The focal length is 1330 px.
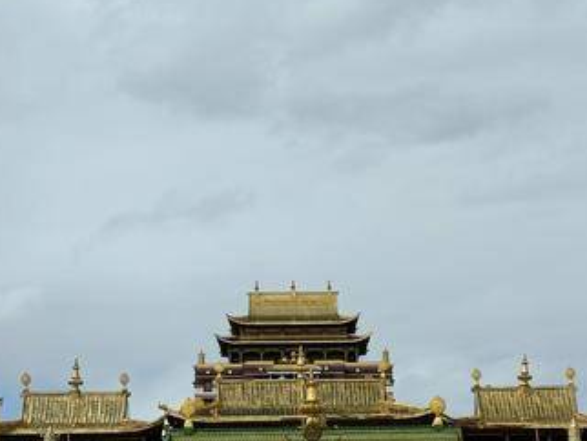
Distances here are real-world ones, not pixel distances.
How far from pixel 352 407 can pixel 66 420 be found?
1543 cm

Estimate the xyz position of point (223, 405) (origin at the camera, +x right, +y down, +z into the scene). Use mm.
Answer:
(-3478, 9196, 66127)

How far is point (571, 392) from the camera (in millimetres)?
66814

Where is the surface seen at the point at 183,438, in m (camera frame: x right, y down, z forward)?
(-3.85, 7.62, 46.58)

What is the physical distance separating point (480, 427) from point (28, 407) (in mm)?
23868

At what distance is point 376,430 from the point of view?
153 ft

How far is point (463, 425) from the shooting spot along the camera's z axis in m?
64.9

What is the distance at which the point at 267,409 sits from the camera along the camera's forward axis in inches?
2594

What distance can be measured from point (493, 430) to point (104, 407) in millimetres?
20612

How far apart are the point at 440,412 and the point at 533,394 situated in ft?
43.9

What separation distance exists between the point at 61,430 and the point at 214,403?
26.8ft

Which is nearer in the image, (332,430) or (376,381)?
(332,430)

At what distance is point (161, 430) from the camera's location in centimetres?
6987

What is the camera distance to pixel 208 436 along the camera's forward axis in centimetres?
4672

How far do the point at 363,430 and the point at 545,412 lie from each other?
2223 cm

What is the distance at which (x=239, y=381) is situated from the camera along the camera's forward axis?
67.4 m

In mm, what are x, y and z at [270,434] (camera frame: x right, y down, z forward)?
(-799, 7499, 46477)

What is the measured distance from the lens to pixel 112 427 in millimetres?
69263

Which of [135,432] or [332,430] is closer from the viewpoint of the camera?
[332,430]

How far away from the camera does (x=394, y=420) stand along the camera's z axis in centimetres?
6420
